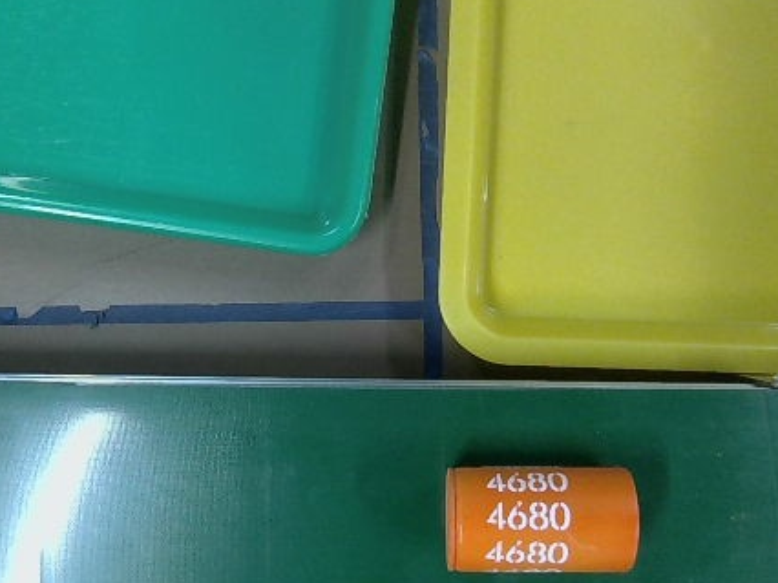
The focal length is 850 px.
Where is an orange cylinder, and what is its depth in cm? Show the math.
Pixel: (517, 519)
Edge pixels: (448, 519), (638, 519)
Size in the image = 638 - 448 = 190 px
Actual size ~ 8.3 cm
Distance from the camera = focal length * actual size / size in the image = 850 * 8.3 / 190 = 37.1 cm
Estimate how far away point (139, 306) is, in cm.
45.7
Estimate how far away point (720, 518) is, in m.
0.396
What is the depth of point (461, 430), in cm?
39.3
